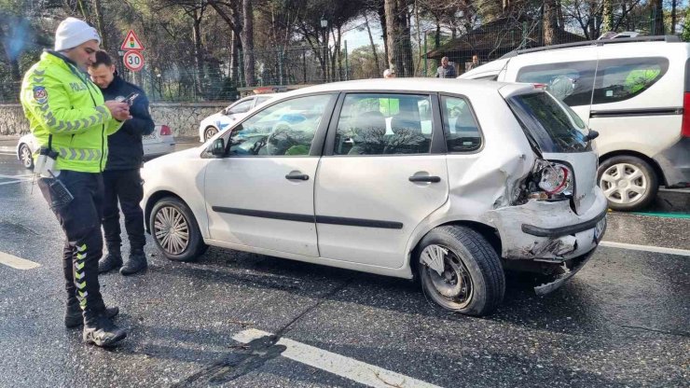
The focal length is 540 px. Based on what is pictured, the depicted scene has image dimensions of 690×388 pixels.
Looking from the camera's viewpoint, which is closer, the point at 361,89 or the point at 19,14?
the point at 361,89

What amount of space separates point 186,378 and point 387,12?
466 inches

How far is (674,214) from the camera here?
6.14 m

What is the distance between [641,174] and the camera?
6.23 metres

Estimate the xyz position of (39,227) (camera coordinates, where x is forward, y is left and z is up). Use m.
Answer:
(6.65, 3.76, -0.41)

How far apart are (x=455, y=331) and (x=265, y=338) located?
1211mm

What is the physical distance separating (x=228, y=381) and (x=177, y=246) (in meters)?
2.29

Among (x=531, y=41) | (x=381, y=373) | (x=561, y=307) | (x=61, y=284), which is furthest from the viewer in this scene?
(x=531, y=41)

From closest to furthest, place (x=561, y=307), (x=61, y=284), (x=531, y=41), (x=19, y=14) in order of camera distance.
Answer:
(x=561, y=307), (x=61, y=284), (x=531, y=41), (x=19, y=14)

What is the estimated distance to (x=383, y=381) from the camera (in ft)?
9.46

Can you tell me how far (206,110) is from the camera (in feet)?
61.8

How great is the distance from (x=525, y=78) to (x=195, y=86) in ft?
49.5

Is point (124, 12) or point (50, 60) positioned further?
point (124, 12)

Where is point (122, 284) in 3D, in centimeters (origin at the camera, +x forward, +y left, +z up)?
(454, 187, -76)

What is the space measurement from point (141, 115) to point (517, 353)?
3.41 m

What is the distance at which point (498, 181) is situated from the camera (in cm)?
339

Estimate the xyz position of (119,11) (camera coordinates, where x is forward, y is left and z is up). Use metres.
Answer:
(25.34, 10.55, 8.54)

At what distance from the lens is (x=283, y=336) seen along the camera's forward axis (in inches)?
137

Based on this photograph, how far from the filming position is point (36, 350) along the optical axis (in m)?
3.42

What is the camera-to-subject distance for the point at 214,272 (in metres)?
4.72

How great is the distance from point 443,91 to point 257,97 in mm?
10996

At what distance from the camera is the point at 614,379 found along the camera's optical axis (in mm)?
2830

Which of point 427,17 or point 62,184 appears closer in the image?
point 62,184
